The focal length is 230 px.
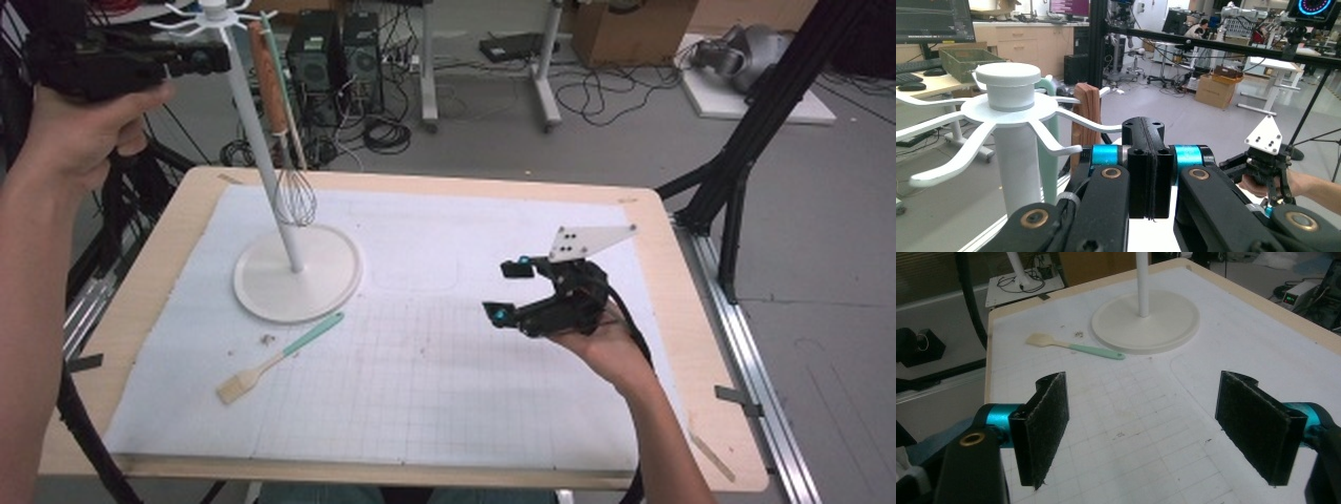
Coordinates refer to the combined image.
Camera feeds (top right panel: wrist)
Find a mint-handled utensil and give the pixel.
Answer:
[1047,158]

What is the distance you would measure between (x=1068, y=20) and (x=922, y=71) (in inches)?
98.52

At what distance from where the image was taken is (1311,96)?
4.21m

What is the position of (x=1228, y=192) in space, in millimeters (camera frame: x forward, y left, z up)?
(63, -30, -19)

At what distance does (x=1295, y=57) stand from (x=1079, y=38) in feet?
10.02

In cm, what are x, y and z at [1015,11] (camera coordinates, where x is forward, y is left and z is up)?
(286.8, 131.3, 143.9)

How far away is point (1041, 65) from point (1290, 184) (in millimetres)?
3159

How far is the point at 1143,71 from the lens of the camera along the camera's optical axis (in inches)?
168.08

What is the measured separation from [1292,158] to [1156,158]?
8.720 feet

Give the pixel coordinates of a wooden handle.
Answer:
[1086,105]

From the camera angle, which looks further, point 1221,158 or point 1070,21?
point 1070,21

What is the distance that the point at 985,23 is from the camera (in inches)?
92.72

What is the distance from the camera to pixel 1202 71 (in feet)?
11.56

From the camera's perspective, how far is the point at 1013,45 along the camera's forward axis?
270.1 centimetres

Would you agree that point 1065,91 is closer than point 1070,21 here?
Yes

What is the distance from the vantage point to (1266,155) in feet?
1.33

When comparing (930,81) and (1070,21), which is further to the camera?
(1070,21)

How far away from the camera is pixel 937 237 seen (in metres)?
1.13

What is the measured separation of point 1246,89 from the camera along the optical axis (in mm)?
4075
